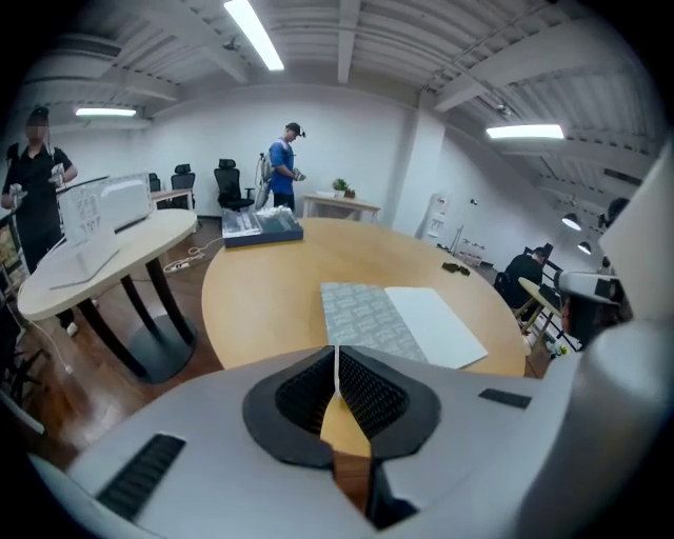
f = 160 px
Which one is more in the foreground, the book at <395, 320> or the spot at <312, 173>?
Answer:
the book at <395, 320>
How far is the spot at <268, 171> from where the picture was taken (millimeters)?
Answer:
1781 millimeters
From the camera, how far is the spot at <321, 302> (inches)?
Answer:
11.6 inches
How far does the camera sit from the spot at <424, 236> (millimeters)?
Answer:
2880 millimeters
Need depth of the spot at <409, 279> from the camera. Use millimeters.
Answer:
425 millimeters
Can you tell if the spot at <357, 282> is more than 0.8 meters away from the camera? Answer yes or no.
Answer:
no
